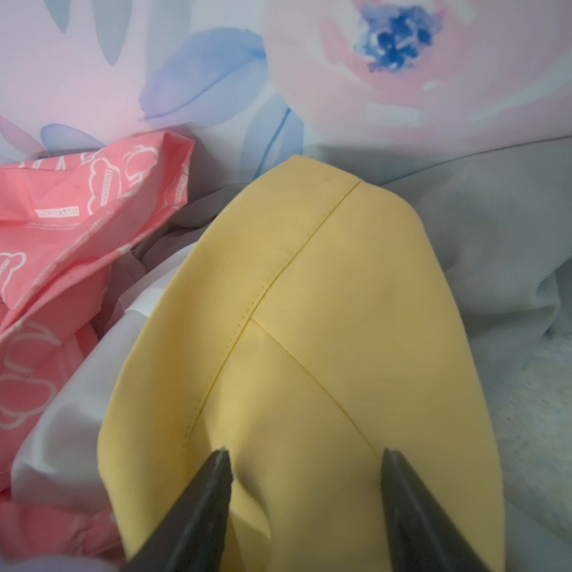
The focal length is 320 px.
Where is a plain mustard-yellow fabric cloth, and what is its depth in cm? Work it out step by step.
Position in the image: (299, 359)
Opposite edges: (124, 366), (473, 363)
Span in the image = sqrt((473 - 124)**2 + (366 - 363)**2) = 349 px
True span ~ 11.8 cm
Distance from the camera = focal length * true span / span in the image = 320 * 11.8 / 349 = 10.8 cm
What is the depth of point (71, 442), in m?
0.119
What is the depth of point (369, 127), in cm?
15.2
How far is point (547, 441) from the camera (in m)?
0.128
